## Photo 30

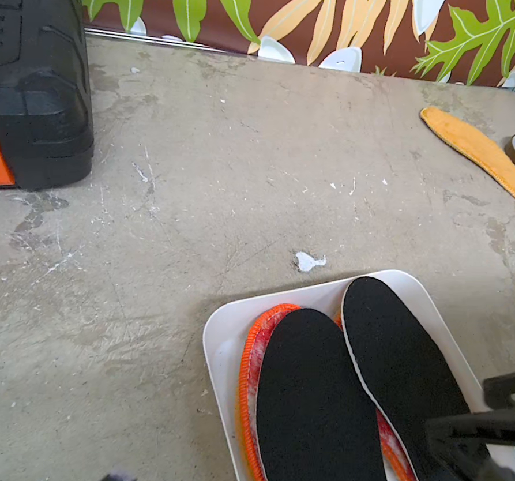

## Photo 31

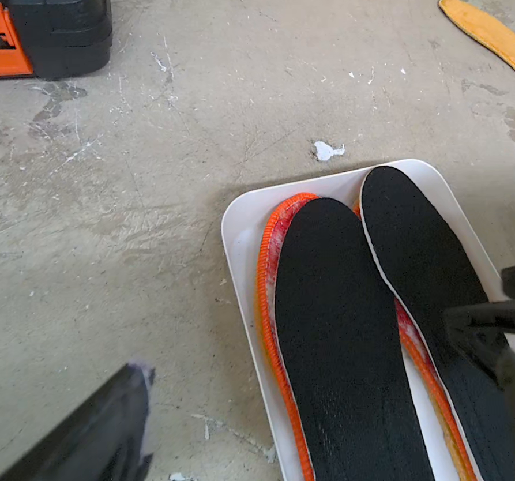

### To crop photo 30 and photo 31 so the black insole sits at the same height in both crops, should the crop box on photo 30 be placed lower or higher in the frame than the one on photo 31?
Lower

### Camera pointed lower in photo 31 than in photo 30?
Yes

